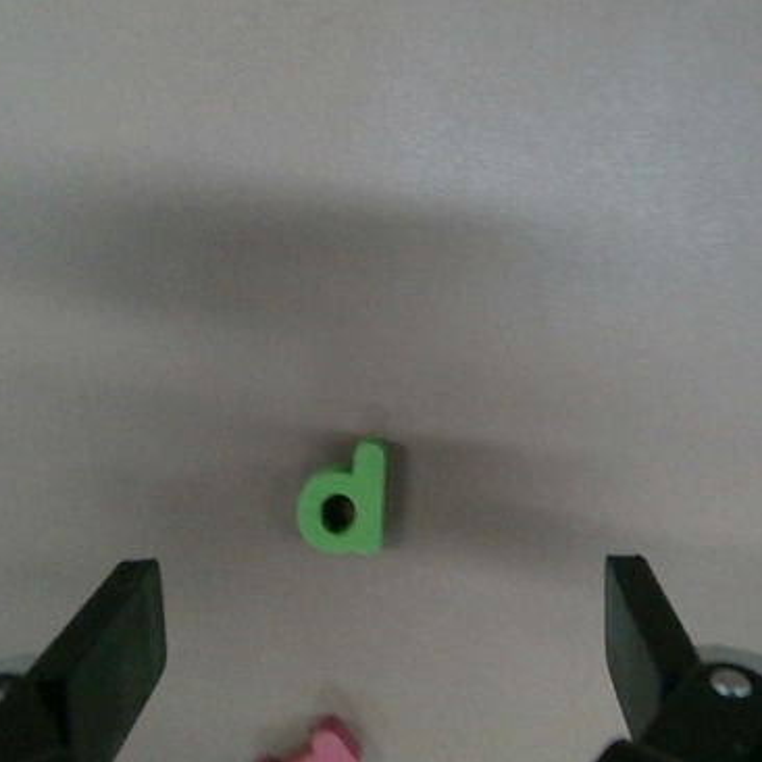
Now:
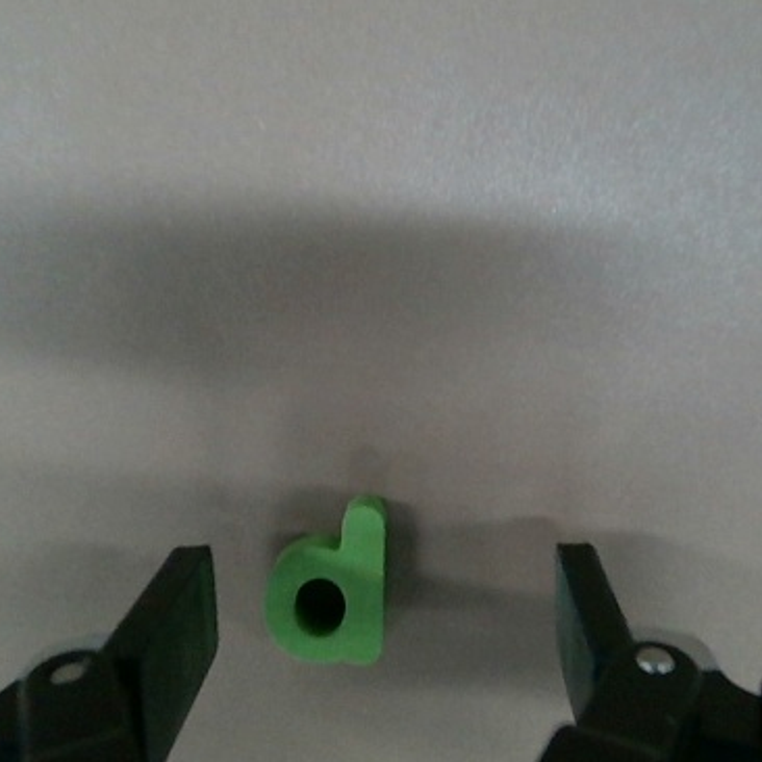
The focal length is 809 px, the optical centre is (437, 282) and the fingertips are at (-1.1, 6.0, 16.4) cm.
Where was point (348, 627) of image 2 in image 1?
[358, 528]
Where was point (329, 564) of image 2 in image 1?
[345, 484]
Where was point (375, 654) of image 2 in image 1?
[378, 549]
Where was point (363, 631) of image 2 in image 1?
[369, 532]
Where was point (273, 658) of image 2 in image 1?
[301, 547]
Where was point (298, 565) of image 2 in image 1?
[322, 483]
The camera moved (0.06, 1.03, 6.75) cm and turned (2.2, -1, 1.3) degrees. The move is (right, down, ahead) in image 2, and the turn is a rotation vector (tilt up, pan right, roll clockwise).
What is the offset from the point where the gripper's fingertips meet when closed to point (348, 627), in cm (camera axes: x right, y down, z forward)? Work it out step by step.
Same point in image 1: (358, 528)
Lens distortion: small
Corrected for the turn = (358, 528) rotated by (-2.2, 1, -1.3) degrees = (377, 564)
Shift in y = 564 - 627 = -63 px
Pixels from centre = 564 - 282 = 282 px
Depth = (focal length · move down - pixels from centre · move ahead) / shift = (809 · 1.03 - 282 · 6.75) / (-63) = (833.27 - 1903.5) / (-63) = -1070.23 / (-63) = 17.0 cm
Right of the camera = (x - centre x) · depth / focal length = (348 - 437) · 17.0 / 809 = -1.9 cm
Down from the camera = (y - centre y) · depth / focal length = (627 - 282) · 17.0 / 809 = 7.2 cm
Offset = (right, down, depth) - fingertips = (-1.9, 7.2, 17.0) - (-1.1, 6.0, 16.4) = (-0.8, 1.2, 0.6) cm
Between the fingers? maybe
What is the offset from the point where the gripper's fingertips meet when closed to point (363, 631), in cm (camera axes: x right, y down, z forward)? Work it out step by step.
Same point in image 1: (369, 532)
Lens distortion: small
Corrected for the turn = (369, 532) rotated by (-2.2, 1, -1.3) degrees = (389, 567)
Shift in y = 567 - 631 = -64 px
Pixels from centre = 567 - 282 = 285 px
Depth = (focal length · move down - pixels from centre · move ahead) / shift = (809 · 1.03 - 285 · 6.75) / (-64) = (833.27 - 1923.75) / (-64) = -1090.48 / (-64) = 17.0 cm
Right of the camera = (x - centre x) · depth / focal length = (363 - 437) · 17.0 / 809 = -1.6 cm
Down from the camera = (y - centre y) · depth / focal length = (631 - 282) · 17.0 / 809 = 7.3 cm
Offset = (right, down, depth) - fingertips = (-1.6, 7.3, 17.0) - (-1.1, 6.0, 16.4) = (-0.5, 1.3, 0.6) cm
Between the fingers? maybe
